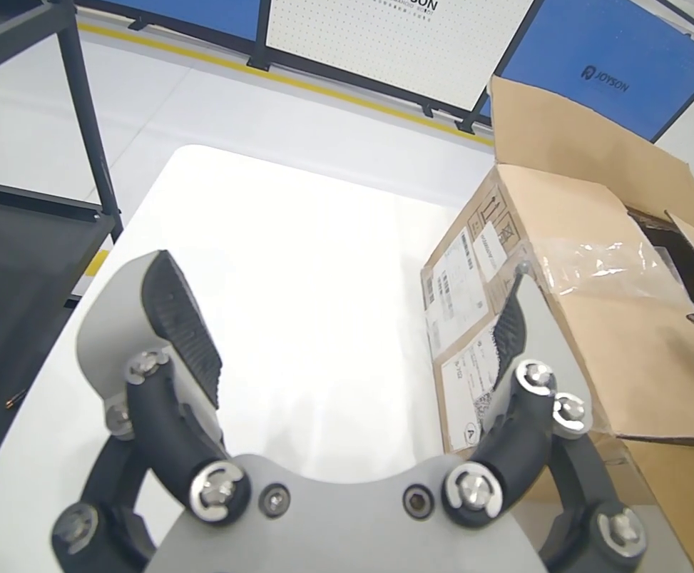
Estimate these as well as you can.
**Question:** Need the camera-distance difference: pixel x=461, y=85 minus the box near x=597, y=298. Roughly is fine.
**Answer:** around 78 inches

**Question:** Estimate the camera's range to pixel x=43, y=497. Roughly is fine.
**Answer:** around 8 inches

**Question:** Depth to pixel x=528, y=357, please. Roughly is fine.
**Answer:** around 4 inches

